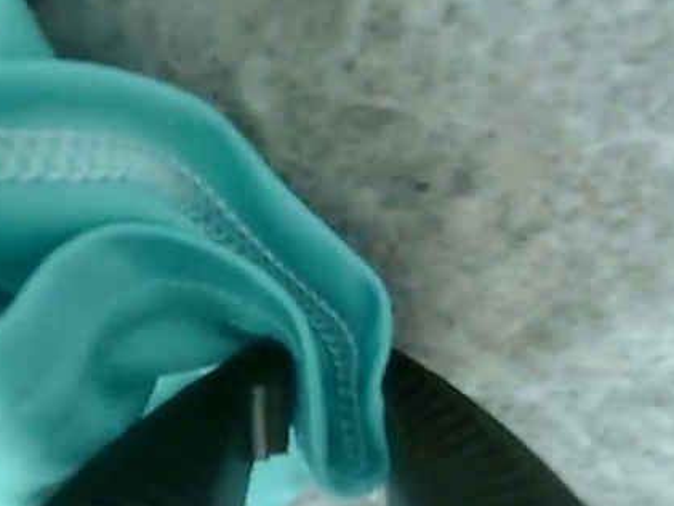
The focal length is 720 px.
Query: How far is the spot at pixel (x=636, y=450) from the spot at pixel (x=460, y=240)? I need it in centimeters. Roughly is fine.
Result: Around 6 cm.
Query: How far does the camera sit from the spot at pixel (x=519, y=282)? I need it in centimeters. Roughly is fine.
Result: It's 11 cm away.
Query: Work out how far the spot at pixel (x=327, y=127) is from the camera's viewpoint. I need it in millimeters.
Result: About 99 mm from the camera.
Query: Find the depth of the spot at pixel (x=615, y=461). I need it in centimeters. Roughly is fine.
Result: 14 cm or so.
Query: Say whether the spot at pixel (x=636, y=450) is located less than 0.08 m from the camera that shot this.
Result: Nope.
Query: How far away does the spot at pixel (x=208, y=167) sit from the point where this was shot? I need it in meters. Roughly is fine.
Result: It's about 0.10 m away.
